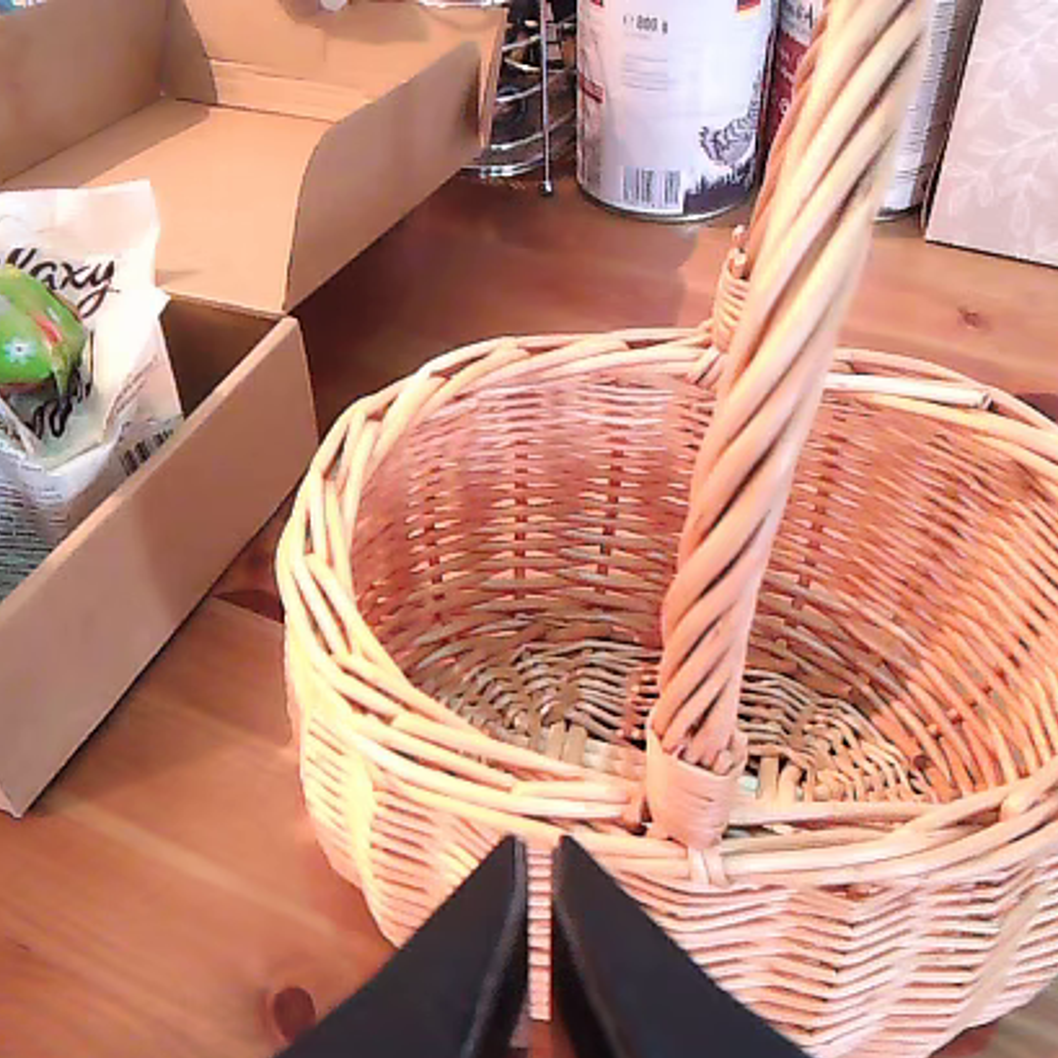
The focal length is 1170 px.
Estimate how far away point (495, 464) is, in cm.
35.8
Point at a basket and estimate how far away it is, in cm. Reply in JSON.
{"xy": [448, 518], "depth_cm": 36.2}
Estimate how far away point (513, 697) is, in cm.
38.6
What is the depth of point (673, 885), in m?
0.233
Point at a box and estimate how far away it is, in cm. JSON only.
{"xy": [138, 544], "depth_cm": 39.4}
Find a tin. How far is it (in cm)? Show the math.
Position in the image: (671, 91)
Endpoints: (578, 111), (759, 111)
Span in the image = 759 - 578 = 181 px
Physical span ≈ 9.4 cm
Depth = focal length × physical span / span in the image = 1170 × 9.4 / 181 = 60.8 cm
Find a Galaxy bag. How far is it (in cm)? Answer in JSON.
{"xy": [27, 497], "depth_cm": 38.7}
